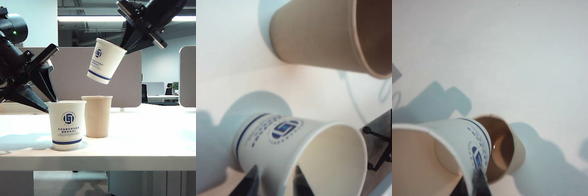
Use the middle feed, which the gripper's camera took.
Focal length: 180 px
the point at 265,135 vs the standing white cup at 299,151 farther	the point at 265,135
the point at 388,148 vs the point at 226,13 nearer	the point at 226,13
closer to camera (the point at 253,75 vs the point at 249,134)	the point at 249,134
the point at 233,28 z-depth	14.5 cm
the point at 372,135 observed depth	177.8 cm
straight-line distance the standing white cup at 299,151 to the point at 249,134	5.9 cm
